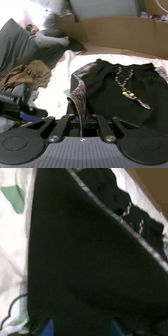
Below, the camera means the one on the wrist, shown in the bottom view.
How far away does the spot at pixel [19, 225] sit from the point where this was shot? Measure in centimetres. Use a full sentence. From where the picture was taken, the spot at pixel [19, 225] is about 25.7 centimetres away.
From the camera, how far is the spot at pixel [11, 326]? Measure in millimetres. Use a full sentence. The distance between the lens and the spot at pixel [11, 326] is 227 millimetres.
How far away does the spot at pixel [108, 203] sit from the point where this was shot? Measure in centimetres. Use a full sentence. The spot at pixel [108, 203] lies at roughly 35.1 centimetres from the camera.
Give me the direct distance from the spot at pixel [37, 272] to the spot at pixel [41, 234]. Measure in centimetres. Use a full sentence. Taking depth into account, the spot at pixel [37, 272] and the spot at pixel [41, 234] are 5.0 centimetres apart.
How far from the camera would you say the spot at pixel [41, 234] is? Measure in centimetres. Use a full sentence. Relative to the camera, the spot at pixel [41, 234] sits at a depth of 25.8 centimetres.
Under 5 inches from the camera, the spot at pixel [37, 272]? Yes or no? no
